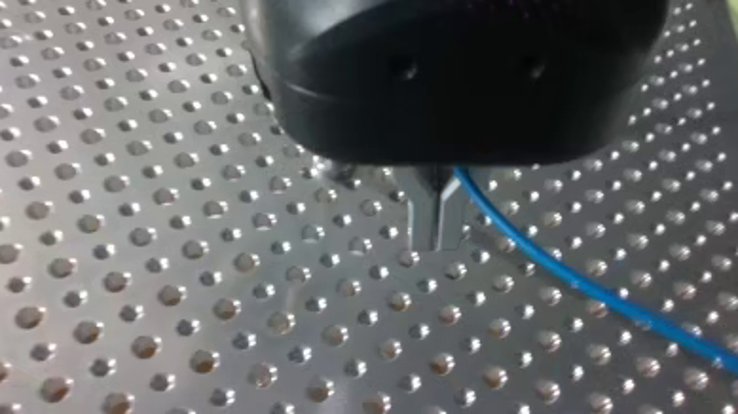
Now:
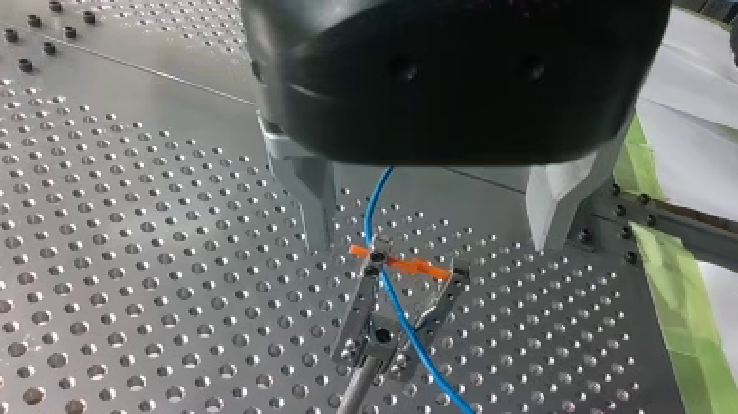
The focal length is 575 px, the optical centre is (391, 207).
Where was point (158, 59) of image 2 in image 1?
out of view
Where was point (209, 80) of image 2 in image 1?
out of view
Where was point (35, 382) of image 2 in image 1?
[26, 71]
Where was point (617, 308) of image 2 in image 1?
[691, 37]
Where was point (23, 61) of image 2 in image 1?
out of view
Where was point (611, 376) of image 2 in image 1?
[681, 97]
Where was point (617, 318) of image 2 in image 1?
[690, 45]
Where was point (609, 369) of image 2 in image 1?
[679, 90]
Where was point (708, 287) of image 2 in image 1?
out of view
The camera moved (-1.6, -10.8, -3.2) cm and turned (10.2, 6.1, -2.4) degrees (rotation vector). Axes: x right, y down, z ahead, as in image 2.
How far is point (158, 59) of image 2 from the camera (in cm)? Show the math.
In image 1: out of view, so can't triangulate
Depth by eye ≈ 49.3 cm
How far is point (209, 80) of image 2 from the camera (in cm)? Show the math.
In image 1: out of view, so can't triangulate
Depth by eye ≈ 49.2 cm
